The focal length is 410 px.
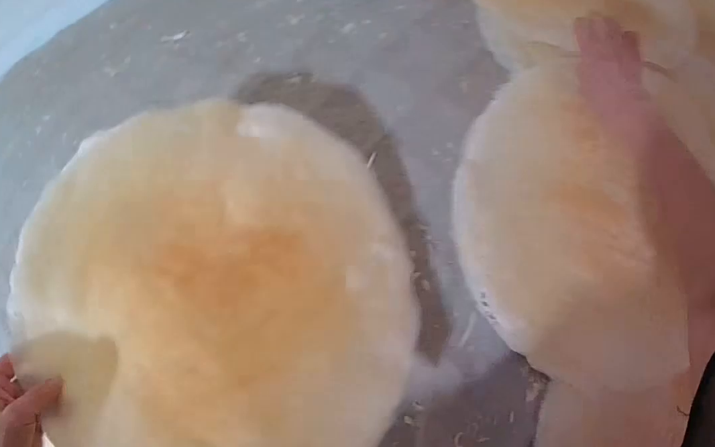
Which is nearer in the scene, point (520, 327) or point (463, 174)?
point (520, 327)

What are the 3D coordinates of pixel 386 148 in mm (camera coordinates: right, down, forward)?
(33, -82, 450)

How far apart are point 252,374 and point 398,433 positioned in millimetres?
176

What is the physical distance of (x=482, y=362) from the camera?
15.05 inches

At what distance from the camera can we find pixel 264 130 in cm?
38.5

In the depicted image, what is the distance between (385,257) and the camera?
37.2 centimetres

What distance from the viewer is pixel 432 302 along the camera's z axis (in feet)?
1.338

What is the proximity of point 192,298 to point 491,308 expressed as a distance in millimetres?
280

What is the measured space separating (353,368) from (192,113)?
284mm

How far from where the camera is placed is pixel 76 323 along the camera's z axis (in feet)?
0.909

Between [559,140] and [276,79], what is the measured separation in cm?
34.2

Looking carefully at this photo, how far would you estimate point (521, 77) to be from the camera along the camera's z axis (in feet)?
1.392

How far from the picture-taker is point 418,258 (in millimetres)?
417

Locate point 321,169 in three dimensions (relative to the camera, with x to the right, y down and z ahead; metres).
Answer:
(-0.033, -0.051, 0.386)

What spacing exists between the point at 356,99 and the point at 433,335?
0.905 ft

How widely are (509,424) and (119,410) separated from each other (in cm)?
36.4

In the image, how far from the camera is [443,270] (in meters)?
0.409

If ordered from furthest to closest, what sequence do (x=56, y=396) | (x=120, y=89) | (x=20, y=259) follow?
1. (x=120, y=89)
2. (x=20, y=259)
3. (x=56, y=396)

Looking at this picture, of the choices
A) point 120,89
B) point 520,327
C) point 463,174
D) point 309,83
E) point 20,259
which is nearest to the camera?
point 20,259

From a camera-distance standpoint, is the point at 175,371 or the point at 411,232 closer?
the point at 175,371

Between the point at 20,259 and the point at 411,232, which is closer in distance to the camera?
the point at 20,259

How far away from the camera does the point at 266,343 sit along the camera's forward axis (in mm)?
311

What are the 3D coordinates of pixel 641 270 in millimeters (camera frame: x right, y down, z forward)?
(298, 36, 354)
